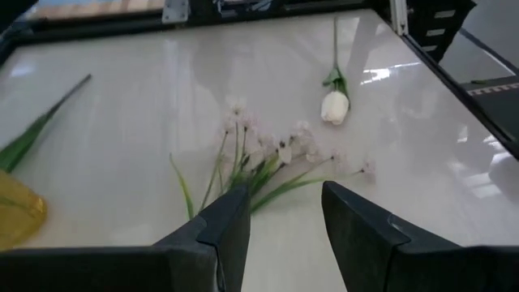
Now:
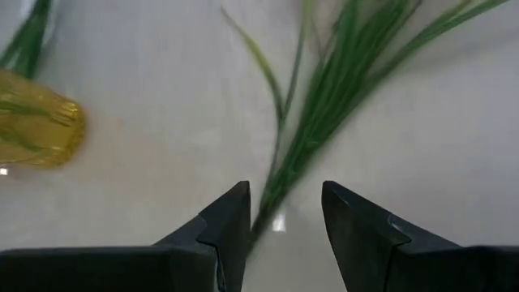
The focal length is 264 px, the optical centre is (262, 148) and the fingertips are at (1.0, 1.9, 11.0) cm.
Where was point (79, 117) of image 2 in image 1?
[44, 208]
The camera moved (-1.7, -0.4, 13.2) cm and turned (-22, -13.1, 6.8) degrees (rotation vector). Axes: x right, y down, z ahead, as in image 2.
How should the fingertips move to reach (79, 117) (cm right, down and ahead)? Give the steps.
In image 1: (44, 208)
Lens distortion: small
Without the rotation = (44, 208) rotated by (22, 13.1, -6.8) degrees = (136, 122)
Disparity in x = 136 - 79 = 57 px
Pixels from centre = 136 - 262 = -126 px
Depth = (focal length * move right - pixels from centre * move ahead) / disparity = (264 * (-1.7) - (-126) * 13.2) / 57 = (-448.8 - (-1663.2)) / 57 = 1214.4 / 57 = 21.3 cm
Right of the camera: about -14.9 cm
Down from the camera: about -2.6 cm
From the fingertips = (right, down, depth) - fingertips = (-14.9, -2.6, 21.3) - (1.0, 1.9, 11.0) = (-15.9, -4.5, 10.3) cm
Would the fingertips close on that exact spot? no
